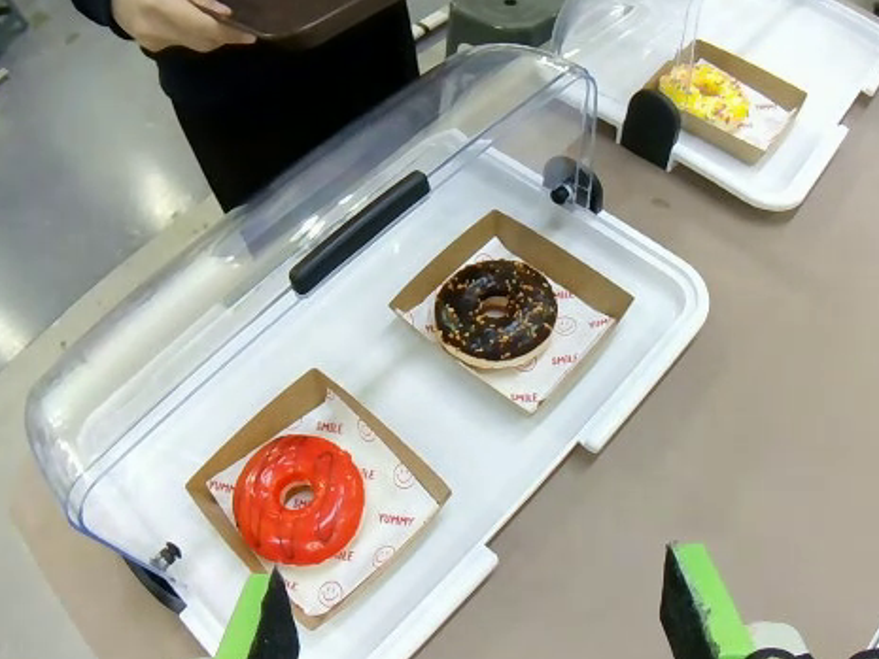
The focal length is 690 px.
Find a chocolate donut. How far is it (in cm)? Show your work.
Location: (496, 306)
Edges: (435, 313), (556, 313)
Apparent size = 556 − 435 = 121 px
Real size ≈ 9.0 cm
Depth = focal length × real size ÷ apparent size = 690 × 9.0 ÷ 121 = 51.3 cm
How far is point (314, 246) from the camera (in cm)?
34.9
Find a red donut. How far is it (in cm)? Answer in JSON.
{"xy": [295, 535], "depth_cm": 42.6}
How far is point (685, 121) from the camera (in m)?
0.621
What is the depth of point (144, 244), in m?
1.669
